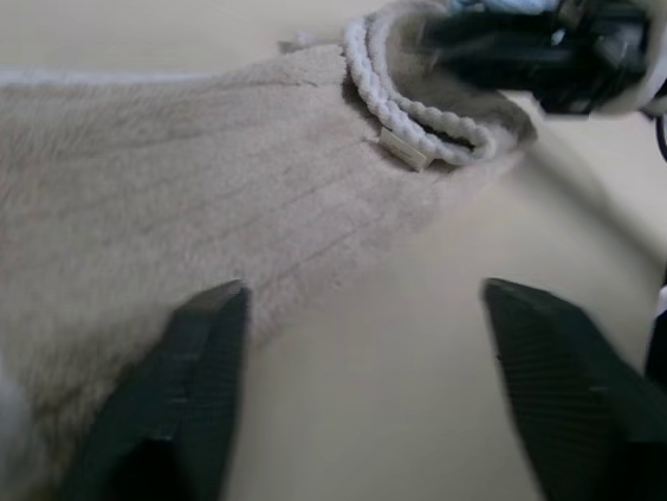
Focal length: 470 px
Input: Check whether the distance from the camera to the surface at (x=665, y=271) is below 18 cm.
Output: No
Input: please estimate depth for the surface at (x=510, y=357)
Output: Approximately 9.2 cm
Input: The surface at (x=192, y=340) or the surface at (x=370, y=200), which one's closer?
Output: The surface at (x=192, y=340)
Input: Tell me the distance between the camera and the surface at (x=231, y=210).
Output: Approximately 13.5 cm
Input: Quick check: how far is the surface at (x=192, y=340) from the surface at (x=510, y=357)?
Output: Approximately 6.0 cm
